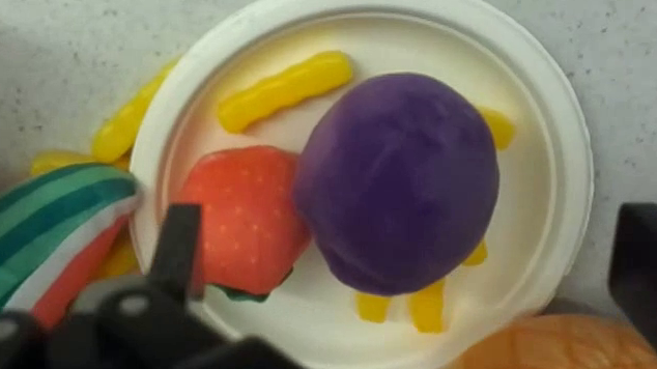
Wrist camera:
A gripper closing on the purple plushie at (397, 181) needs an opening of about 6 centimeters.
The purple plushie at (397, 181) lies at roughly 21 centimeters from the camera.
